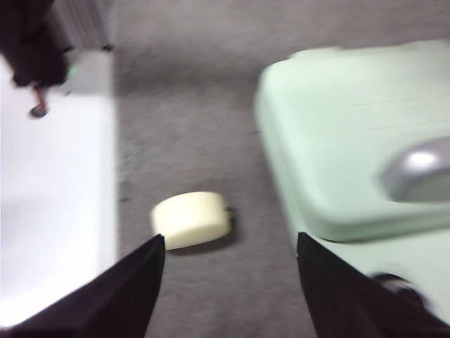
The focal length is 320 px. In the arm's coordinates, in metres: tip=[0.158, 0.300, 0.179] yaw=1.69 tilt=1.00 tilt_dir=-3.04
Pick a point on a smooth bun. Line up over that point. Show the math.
Smooth bun: pixel (191, 219)
Where the gripper would land: (226, 322)
Error right in the image ≈ -0.028 m
Error up in the image ≈ 0.066 m
Image right, in the arm's axes = (cos(yaw), sin(yaw)) = (cos(1.69), sin(1.69)) = (-0.119, 0.993)
Image up, in the arm's axes = (-sin(yaw), cos(yaw)) = (-0.993, -0.119)
Move = error right × image right + error up × image up = -0.028 × (-0.119, 0.993) + 0.066 × (-0.993, -0.119) = (-0.062, -0.036) m
Goal = tip + move = (0.158, 0.300) + (-0.062, -0.036) = (0.096, 0.264) m
Distance to move = √((-0.062)² + (-0.036)²) = 0.072 m
Already lined up (within 0.02 m)? 0.072 ≥ 0.02, so no
